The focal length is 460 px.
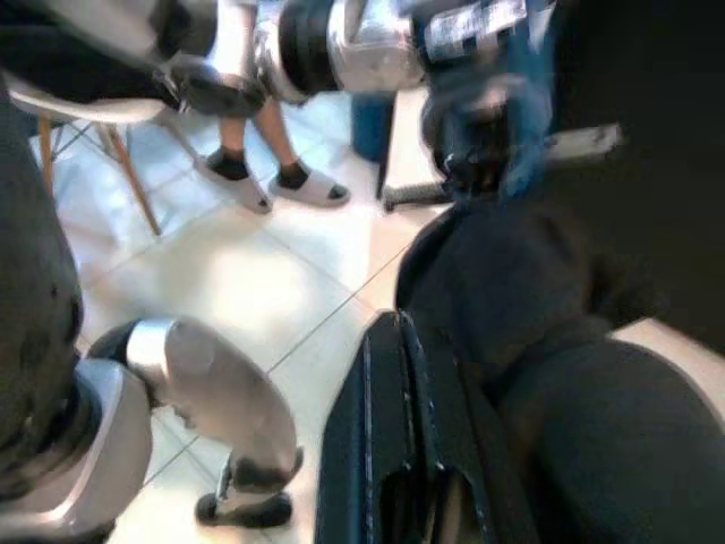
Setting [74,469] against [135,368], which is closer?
[74,469]

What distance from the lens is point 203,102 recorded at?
34.1 centimetres

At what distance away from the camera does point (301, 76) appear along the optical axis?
1.026ft

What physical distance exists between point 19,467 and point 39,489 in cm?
3.7

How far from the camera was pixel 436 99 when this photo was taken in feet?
0.810

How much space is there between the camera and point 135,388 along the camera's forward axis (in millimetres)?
367

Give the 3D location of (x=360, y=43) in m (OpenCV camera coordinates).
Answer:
(-0.001, -0.134, 0.279)

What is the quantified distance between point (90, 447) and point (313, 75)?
290mm

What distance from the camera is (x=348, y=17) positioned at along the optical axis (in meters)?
0.279

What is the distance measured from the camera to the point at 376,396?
0.075 m

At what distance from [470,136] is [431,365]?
0.186 metres

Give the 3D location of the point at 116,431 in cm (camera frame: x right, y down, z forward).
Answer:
(-17.8, 12.0, 33.0)

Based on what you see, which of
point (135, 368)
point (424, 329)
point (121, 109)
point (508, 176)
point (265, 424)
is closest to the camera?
point (424, 329)

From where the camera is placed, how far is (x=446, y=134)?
24.7cm

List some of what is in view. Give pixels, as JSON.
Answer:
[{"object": "dark cloth", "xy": [531, 329]}]

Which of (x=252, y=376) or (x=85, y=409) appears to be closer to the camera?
(x=85, y=409)

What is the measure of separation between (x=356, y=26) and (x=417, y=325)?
24.8 cm

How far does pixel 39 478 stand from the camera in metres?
0.280
